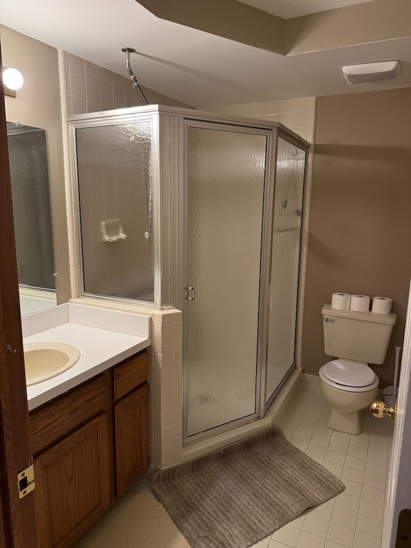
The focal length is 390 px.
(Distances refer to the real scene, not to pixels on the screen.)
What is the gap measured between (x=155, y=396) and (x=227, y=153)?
1354 mm

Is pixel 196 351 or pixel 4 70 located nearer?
pixel 4 70

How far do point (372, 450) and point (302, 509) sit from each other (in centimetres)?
75

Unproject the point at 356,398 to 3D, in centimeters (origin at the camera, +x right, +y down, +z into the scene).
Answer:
(94, 77, 246)

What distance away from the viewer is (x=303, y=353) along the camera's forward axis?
10.5 feet

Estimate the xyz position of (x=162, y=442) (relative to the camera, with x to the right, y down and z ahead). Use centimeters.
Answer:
(-22, 89, 208)

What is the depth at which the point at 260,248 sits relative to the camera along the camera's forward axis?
2.37m

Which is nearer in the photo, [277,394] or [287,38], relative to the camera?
[287,38]

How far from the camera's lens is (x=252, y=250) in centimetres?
236

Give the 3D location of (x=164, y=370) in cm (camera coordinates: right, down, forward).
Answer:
(-21, 49, 203)

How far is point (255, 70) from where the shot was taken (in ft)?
7.48

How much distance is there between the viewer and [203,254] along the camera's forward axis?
218 cm

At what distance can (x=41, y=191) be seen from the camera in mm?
1968

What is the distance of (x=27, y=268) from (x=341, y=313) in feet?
6.79

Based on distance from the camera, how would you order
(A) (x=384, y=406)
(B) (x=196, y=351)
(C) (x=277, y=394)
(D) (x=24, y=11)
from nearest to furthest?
(A) (x=384, y=406), (D) (x=24, y=11), (B) (x=196, y=351), (C) (x=277, y=394)

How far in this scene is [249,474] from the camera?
7.22ft

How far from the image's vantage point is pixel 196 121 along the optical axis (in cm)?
197

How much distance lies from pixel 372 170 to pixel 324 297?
98cm

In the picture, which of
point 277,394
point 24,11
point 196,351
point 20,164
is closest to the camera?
point 24,11

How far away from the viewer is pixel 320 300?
3066mm

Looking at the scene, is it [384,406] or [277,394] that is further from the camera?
[277,394]

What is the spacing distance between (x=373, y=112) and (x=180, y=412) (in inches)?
91.6

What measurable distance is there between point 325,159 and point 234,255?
1176 mm
